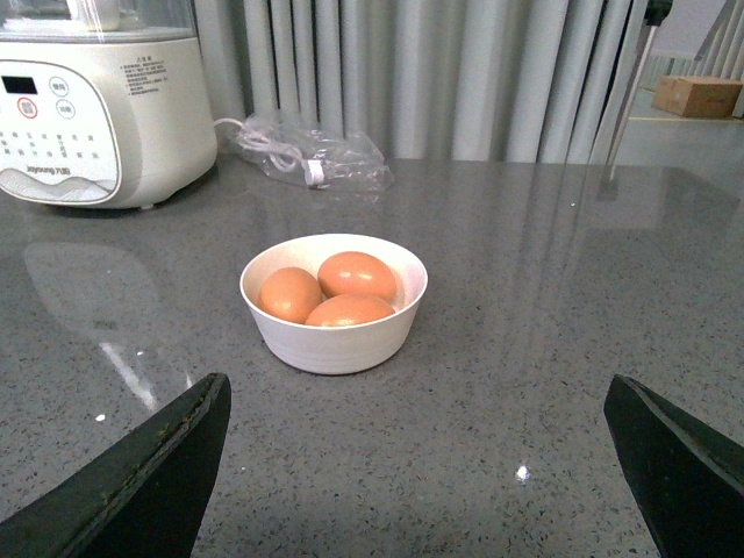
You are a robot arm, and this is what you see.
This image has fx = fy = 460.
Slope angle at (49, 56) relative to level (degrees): 71°
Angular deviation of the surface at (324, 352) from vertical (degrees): 15°
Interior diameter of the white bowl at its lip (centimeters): 11.2 cm
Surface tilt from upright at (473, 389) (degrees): 90°
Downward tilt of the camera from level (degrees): 30°
